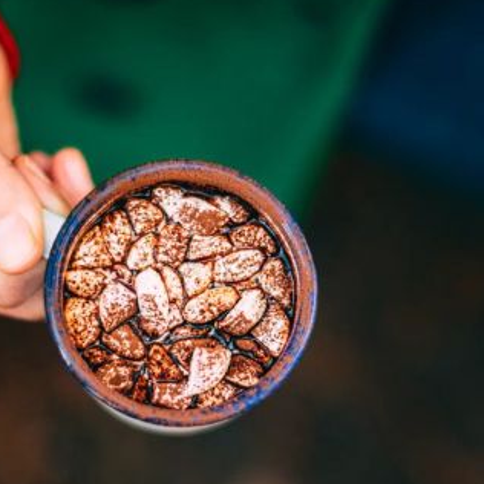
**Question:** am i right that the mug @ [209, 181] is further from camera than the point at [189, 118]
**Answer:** No.

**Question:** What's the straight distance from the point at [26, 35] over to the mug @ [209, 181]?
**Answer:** Around 19.6 cm.

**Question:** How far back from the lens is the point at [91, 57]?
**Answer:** Around 55.6 cm.

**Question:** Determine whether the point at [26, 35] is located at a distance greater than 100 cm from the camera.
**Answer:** No.

